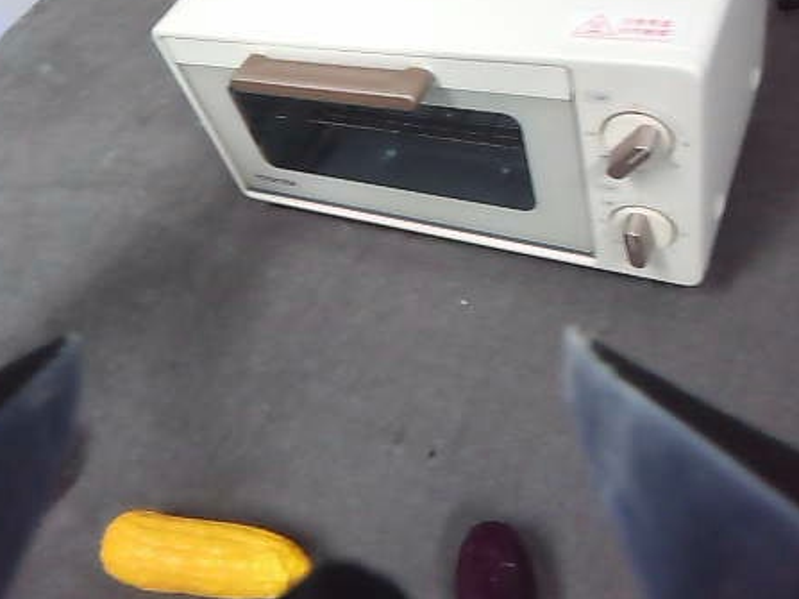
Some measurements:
the oven L/R: Right
the eggplant left/right of gripper: Right
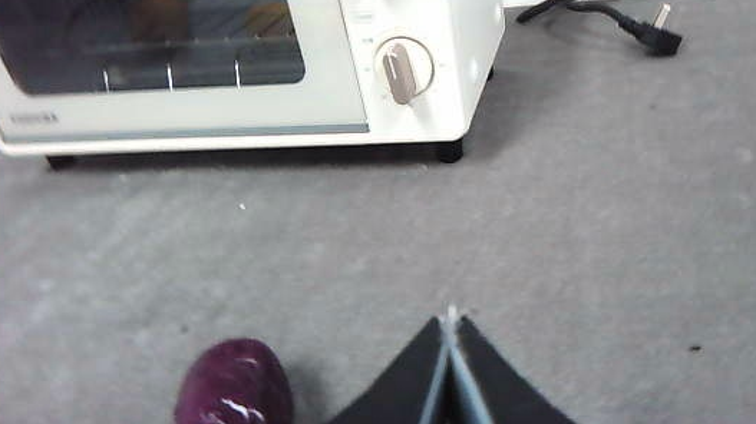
the eggplant L/R: Left
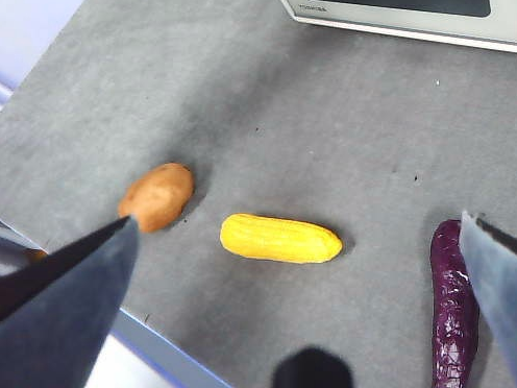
the eggplant @ <454, 306> L/R: Right
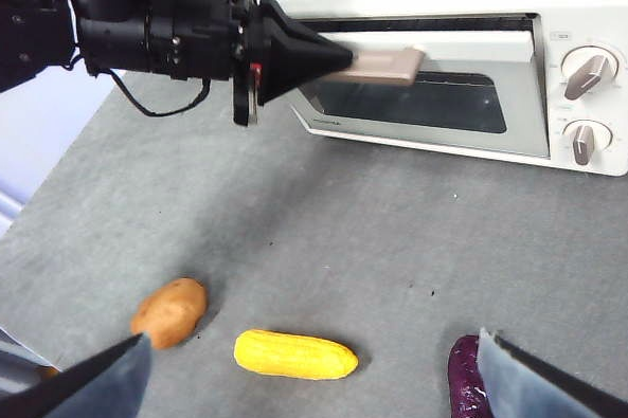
the handle @ <383, 66> L/R: Right
